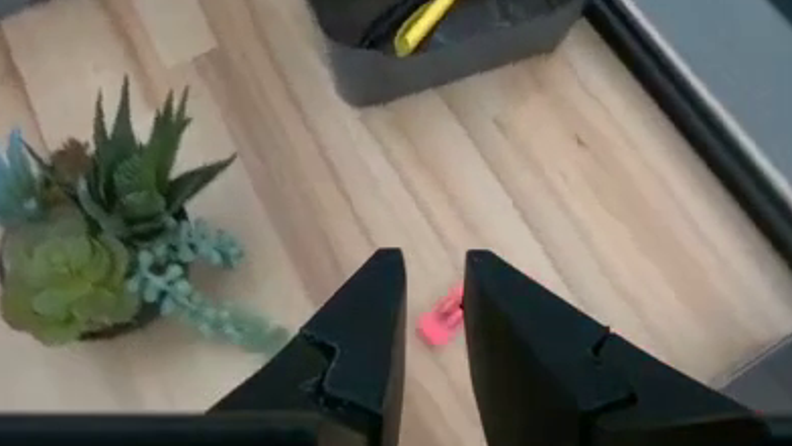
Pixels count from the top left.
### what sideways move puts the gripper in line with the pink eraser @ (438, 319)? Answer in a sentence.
The lateral move that lines the hand up with the pink eraser @ (438, 319) is 2.7 centimeters right.

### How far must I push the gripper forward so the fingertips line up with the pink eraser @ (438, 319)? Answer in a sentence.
The pink eraser @ (438, 319) lies ahead of the gripper tips, along the gripper axis, by 24.2 centimeters.

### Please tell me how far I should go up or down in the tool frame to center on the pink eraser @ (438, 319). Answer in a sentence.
In the gripper's frame, the pink eraser @ (438, 319) sits relative to its pointing line, up or down, at 17.1 centimeters down.

